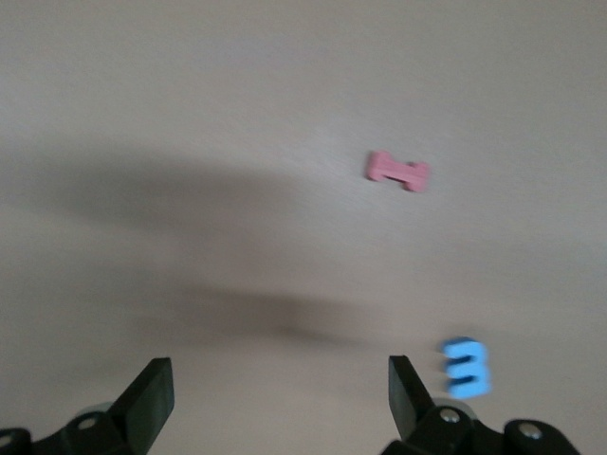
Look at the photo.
At what distance from the camera does the blue letter @ (468, 366) appear? Use centimetres. Answer in JSON.
Answer:
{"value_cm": 22.6}
So how far away from us is the point at (308, 391) in this picture? Use centimetres. Answer in JSON.
Answer:
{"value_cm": 22.5}
I'd like the distance from the camera to the small dark red letter @ (398, 172). Use centimetres. Answer in JSON.
Answer:
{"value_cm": 20.7}
i need the depth for the point at (296, 119)
Use centimetres. Answer in JSON.
Answer:
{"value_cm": 20.5}
which is deeper the point at (90, 134) or the point at (331, 383)
Answer in JSON.
Answer:
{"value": "point at (331, 383)"}
Checking: how far is the point at (284, 45) from my camera right now? Use centimetres. Answer in JSON.
Answer:
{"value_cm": 20.0}
